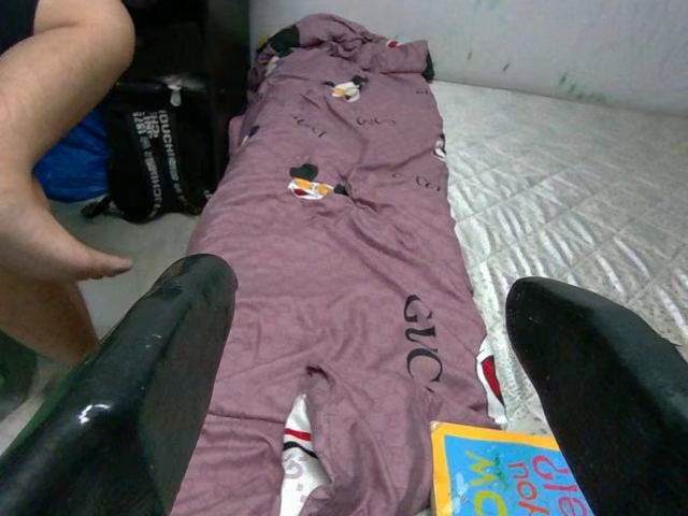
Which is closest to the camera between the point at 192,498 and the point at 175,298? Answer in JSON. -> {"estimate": "point at 175,298"}
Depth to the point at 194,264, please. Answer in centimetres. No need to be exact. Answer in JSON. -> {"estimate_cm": 9}
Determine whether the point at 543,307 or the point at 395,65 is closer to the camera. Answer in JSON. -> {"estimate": "point at 543,307"}
